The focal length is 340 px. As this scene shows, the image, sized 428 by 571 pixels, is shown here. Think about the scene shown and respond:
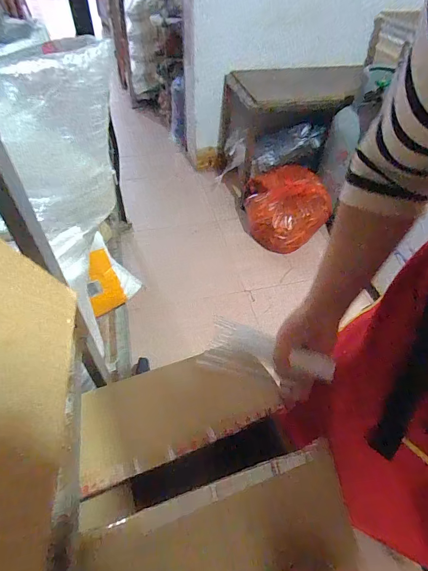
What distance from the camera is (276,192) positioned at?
161.7 centimetres

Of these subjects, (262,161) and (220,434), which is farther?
(262,161)

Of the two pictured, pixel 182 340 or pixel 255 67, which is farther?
pixel 255 67

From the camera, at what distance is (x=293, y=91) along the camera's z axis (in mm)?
1611

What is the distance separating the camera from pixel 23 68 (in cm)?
28.0

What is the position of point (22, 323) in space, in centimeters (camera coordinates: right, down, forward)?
(-11.2, 2.2, 19.8)

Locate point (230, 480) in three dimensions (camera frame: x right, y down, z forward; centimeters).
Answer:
(1.6, 19.7, 34.3)

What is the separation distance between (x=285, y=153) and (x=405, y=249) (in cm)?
145.7

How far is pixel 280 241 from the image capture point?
1624 millimetres

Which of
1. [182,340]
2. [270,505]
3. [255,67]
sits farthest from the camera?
[255,67]

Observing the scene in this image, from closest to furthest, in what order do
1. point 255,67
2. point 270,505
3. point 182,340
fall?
point 270,505 → point 182,340 → point 255,67

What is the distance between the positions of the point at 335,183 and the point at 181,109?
1340 millimetres

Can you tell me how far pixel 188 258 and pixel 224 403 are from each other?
1153 mm

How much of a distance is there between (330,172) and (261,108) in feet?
1.496

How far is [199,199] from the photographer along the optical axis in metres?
1.993

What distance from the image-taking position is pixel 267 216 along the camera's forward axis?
1.604m

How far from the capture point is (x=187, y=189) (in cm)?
200.5

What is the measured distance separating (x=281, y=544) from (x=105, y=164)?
1.527ft

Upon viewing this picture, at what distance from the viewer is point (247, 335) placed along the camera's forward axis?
0.504 metres

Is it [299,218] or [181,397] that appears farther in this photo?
[299,218]

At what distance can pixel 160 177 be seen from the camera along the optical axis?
2071 mm

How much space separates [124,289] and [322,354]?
1.743ft

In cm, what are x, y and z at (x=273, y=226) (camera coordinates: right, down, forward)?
(28.3, -27.9, 160.8)
